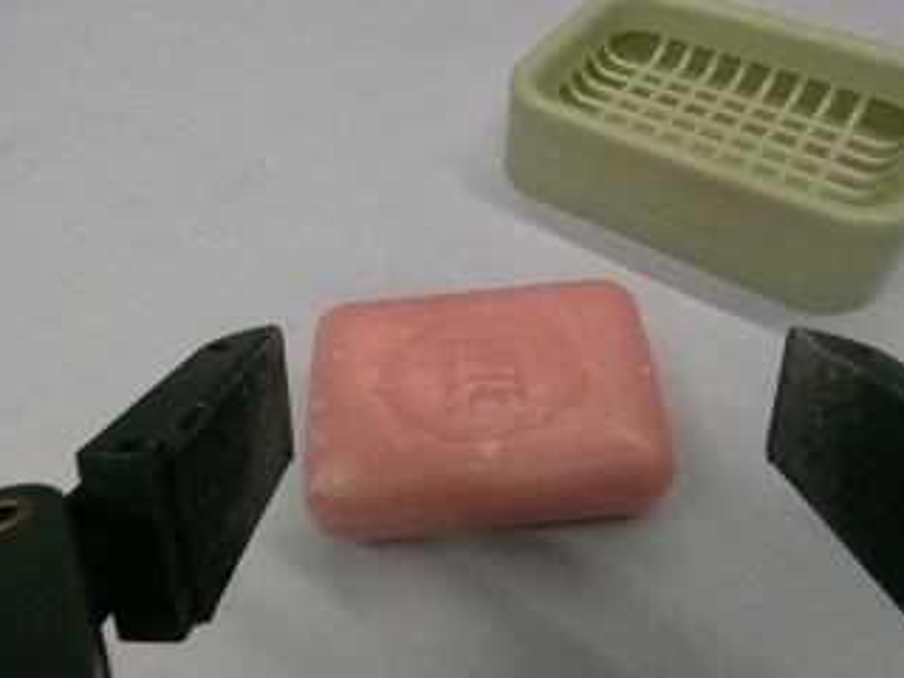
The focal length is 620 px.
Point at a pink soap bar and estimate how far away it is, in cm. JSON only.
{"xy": [487, 425], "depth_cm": 12.4}
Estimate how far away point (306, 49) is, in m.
0.264
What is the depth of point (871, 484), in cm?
7.8
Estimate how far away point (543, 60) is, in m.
0.194
